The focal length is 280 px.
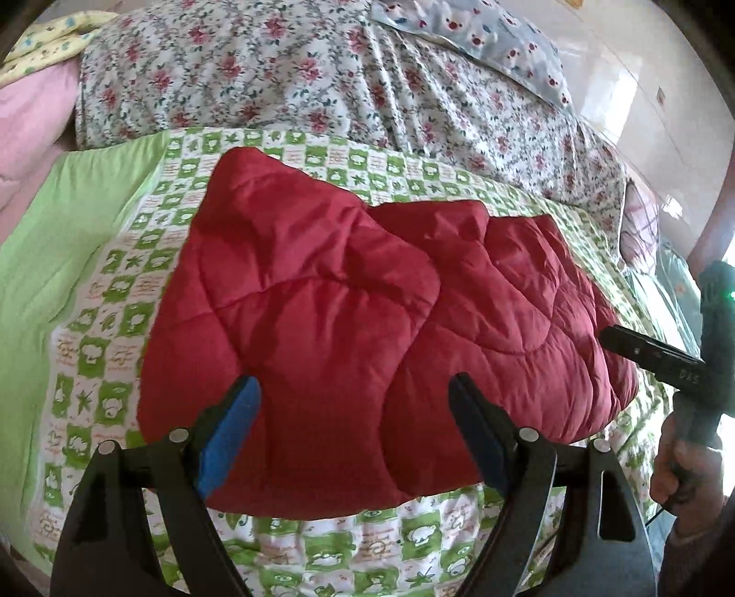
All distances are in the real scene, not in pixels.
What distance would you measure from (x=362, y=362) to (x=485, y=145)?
62.9 cm

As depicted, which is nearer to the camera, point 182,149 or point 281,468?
point 281,468

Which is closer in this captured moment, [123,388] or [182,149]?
[123,388]

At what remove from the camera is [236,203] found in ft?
0.647

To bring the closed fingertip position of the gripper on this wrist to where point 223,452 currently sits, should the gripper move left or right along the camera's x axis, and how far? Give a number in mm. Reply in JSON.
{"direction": "left", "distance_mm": 41}

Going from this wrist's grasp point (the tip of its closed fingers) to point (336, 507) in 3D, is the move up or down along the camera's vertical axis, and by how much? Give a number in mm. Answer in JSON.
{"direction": "down", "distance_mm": 83}

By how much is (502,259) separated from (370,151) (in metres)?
0.373

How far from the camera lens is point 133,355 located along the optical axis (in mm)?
207

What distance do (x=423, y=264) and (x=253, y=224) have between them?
137 mm

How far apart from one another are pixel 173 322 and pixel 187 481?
0.126 meters

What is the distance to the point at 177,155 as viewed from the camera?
407 mm

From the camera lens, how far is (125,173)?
369mm

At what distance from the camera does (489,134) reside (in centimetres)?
52.8

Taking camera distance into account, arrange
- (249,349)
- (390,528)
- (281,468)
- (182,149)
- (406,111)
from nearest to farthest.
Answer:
(281,468) < (249,349) < (390,528) < (182,149) < (406,111)

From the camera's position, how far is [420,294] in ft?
0.652

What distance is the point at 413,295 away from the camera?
19.7cm

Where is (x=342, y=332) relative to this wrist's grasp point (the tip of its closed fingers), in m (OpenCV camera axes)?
(-0.007, -0.016, 0.038)

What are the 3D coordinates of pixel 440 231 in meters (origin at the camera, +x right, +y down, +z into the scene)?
(0.085, -0.068, 0.266)

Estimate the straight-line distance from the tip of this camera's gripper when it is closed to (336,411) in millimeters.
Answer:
28

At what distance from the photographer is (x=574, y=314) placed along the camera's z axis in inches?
8.72

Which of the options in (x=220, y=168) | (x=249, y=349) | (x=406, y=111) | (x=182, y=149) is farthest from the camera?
(x=406, y=111)

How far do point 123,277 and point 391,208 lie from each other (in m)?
0.327

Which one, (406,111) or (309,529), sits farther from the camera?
(406,111)

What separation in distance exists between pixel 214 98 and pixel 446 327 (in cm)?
54.2

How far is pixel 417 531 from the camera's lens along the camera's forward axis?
178 millimetres

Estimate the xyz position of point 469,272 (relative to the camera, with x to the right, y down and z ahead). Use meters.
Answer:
(0.096, -0.024, 0.223)

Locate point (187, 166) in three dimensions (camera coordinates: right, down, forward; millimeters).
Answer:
(-308, -249, 415)
